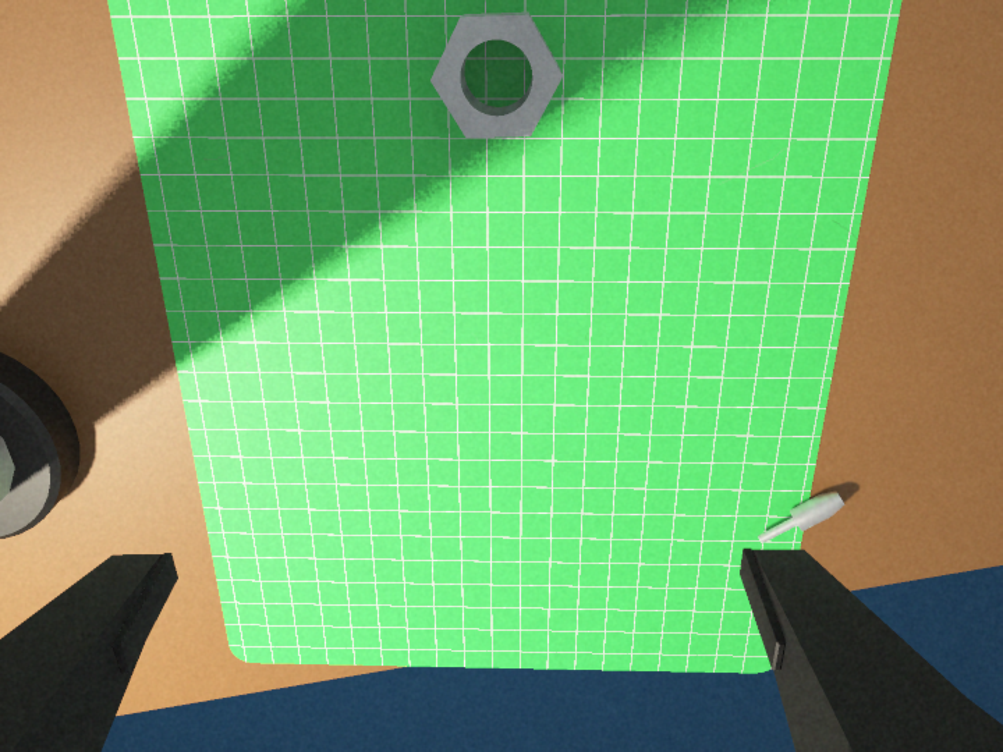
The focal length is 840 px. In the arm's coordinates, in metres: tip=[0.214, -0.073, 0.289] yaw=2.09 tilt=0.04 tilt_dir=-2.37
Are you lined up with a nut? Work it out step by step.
Nut: at (468, 105)
Where the gripper would land: (502, 186)
Offset right in the image ≈ -0.010 m
Offset up in the image ≈ 0.033 m
Image right, in the arm's axes = (cos(yaw), sin(yaw)) = (cos(2.09), sin(2.09)) = (-0.496, 0.868)
Image up, in the arm's axes = (-sin(yaw), cos(yaw)) = (-0.868, -0.496)
Move = offset right × image right + offset up × image up = -0.010 × (-0.496, 0.868) + 0.033 × (-0.868, -0.496) = (-0.024, -0.025) m
Target = tip + move = (0.214, -0.073) + (-0.024, -0.025) = (0.190, -0.098) m
Length of the move = √((-0.024)² + (-0.025)²) = 0.035 m
Lined up (within 0.02 m)? 0.035 ≥ 0.02, so no
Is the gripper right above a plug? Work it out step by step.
Plug: at (807, 514)
Where the gripper would land: (502, 186)
Offset right in the image ≈ 0.129 m
Offset up in the image ≈ -0.143 m
Image right, in the arm's axes = (cos(yaw), sin(yaw)) = (cos(2.09), sin(2.09)) = (-0.496, 0.868)
Image up, in the arm's axes = (-sin(yaw), cos(yaw)) = (-0.868, -0.496)
Move = offset right × image right + offset up × image up = 0.129 × (-0.496, 0.868) + (-0.143) × (-0.868, -0.496) = (0.060, 0.183) m
Target = tip + move = (0.214, -0.073) + (0.060, 0.183) = (0.274, 0.110) m
Length of the move = √(0.060² + 0.183²) = 0.193 m
Lined up (within 0.02 m)? 0.193 ≥ 0.02, so no
